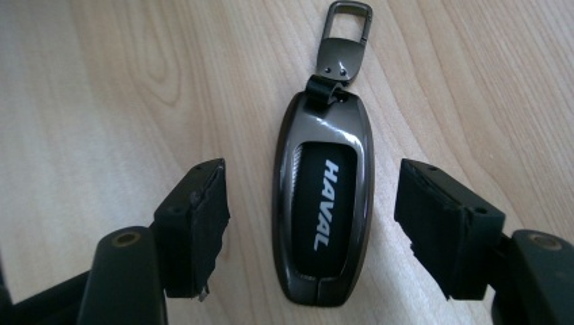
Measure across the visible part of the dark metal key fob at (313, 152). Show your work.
Real span ~ 3.8 cm
Edge pixels: (277, 151), (372, 155)
Apparent span = sqrt((372 - 277)**2 + (155 - 151)**2) = 95 px
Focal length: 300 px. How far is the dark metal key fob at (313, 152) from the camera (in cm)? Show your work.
Distance = focal length * real span / apparent span = 300 * 3.8 / 95 = 12.0 cm
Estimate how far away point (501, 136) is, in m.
0.134
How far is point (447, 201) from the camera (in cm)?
7.1
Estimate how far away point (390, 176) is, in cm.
13.4
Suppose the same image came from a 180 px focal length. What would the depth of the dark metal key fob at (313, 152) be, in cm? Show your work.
Distance = focal length * real span / apparent span = 180 * 3.8 / 95 = 7.2 cm
